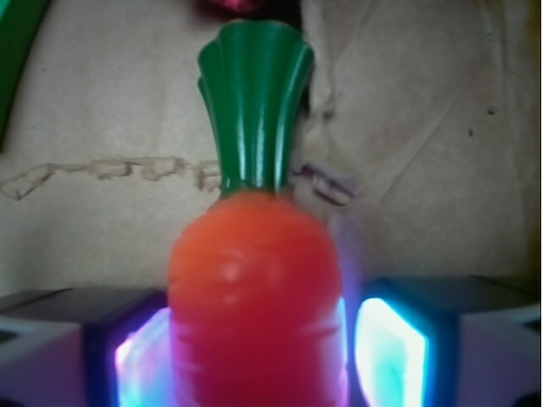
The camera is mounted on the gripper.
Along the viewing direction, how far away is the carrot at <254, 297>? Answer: about 3.8 cm
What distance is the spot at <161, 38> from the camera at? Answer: about 6.3 cm
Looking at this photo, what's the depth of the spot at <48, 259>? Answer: about 6.1 cm
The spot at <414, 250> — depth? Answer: about 6.3 cm
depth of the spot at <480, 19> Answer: about 6.3 cm
